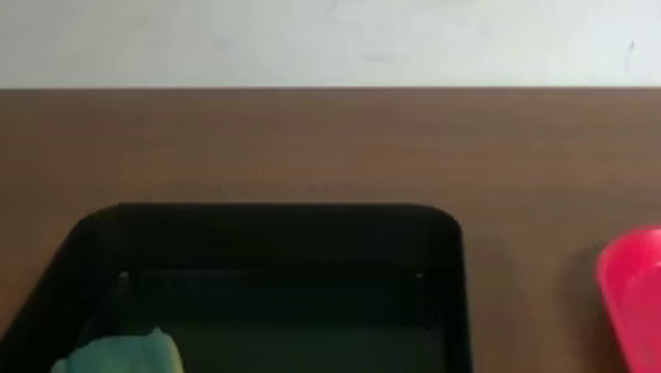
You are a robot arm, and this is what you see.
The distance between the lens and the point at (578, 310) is 14.9 inches.
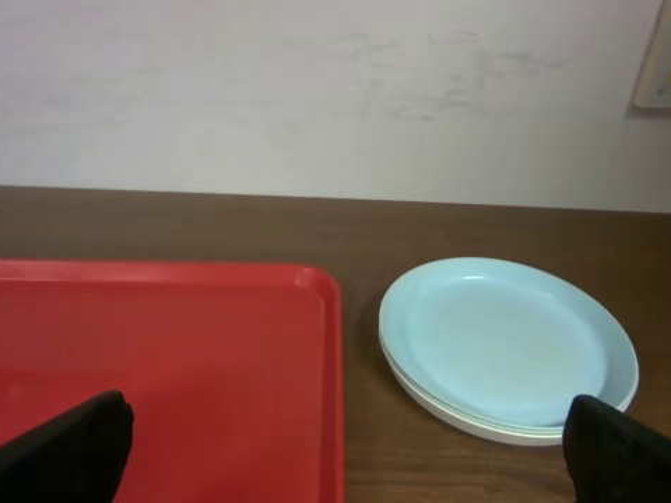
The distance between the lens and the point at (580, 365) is 13.2 inches.
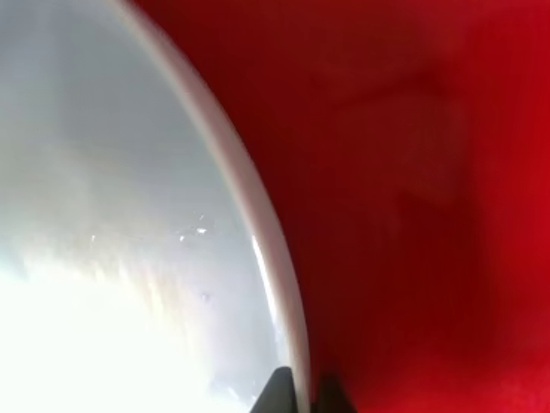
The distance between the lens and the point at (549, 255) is 3.0 inches.
